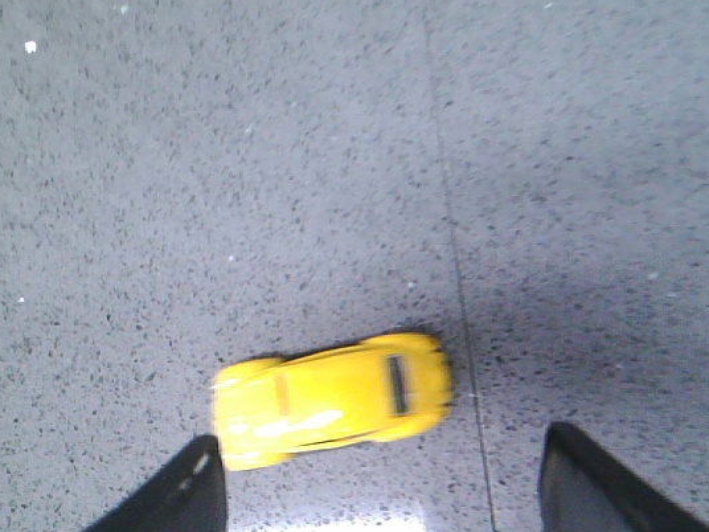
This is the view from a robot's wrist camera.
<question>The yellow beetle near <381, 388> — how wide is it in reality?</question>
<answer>0.041 m</answer>
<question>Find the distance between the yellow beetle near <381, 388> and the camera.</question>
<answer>0.276 m</answer>
